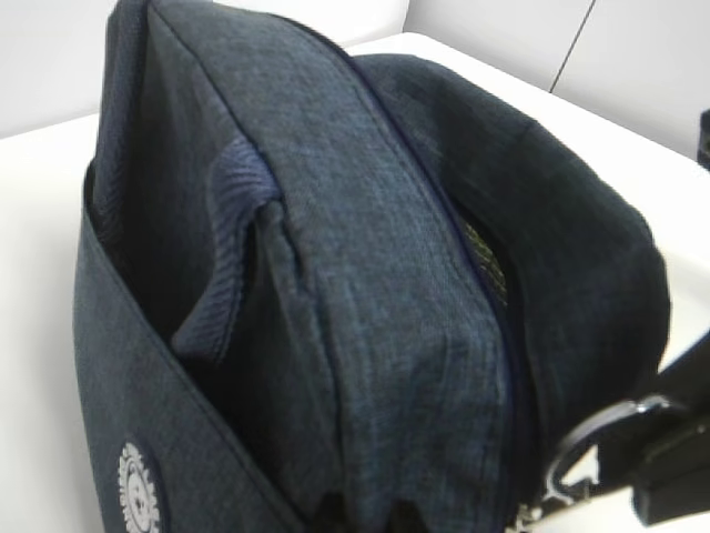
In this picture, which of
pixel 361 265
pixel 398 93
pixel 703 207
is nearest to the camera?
pixel 361 265

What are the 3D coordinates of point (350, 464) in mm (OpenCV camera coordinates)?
(-1, 46, 117)

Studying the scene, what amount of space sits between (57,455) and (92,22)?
1.039 ft

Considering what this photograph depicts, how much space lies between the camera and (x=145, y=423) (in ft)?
0.58

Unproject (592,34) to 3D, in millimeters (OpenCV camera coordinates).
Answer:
(284, -255, 657)

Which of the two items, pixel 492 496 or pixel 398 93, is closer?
pixel 492 496

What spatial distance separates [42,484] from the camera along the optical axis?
243 mm

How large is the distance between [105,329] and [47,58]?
301 mm

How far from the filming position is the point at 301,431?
128 mm

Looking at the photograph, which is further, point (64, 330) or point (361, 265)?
point (64, 330)

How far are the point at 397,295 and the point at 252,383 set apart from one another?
0.05m

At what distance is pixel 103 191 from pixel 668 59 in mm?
641

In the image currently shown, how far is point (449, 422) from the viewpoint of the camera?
12.9cm

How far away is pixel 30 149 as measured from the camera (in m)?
0.41

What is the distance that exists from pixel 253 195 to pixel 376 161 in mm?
36

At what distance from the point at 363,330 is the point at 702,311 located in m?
0.42

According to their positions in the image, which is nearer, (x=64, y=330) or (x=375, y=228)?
(x=375, y=228)

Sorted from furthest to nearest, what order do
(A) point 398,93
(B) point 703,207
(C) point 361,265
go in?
(B) point 703,207, (A) point 398,93, (C) point 361,265

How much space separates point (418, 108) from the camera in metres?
0.23

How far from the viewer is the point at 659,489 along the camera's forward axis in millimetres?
122

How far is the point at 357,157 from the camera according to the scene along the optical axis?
0.487 feet

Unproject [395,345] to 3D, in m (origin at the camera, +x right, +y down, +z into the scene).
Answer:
(0.009, 0.022, 0.124)

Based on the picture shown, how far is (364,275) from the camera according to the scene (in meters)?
0.13
